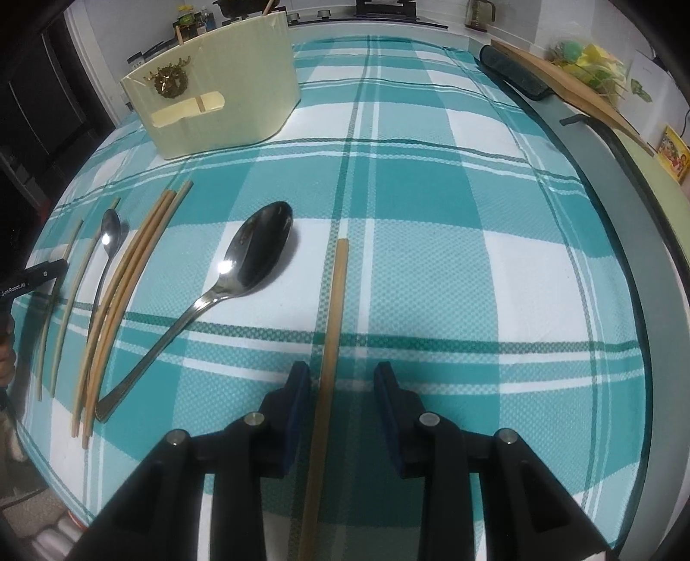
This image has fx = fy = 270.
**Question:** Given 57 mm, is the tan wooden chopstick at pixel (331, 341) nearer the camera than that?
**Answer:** No

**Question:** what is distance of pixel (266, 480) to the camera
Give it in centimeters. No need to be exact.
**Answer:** 10 cm

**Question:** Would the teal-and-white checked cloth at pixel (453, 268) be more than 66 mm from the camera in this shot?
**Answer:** Yes

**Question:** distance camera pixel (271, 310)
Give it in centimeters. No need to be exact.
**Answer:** 14 cm

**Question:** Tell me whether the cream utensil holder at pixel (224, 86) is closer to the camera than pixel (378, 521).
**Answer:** No

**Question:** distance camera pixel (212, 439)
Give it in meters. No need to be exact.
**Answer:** 0.07 m

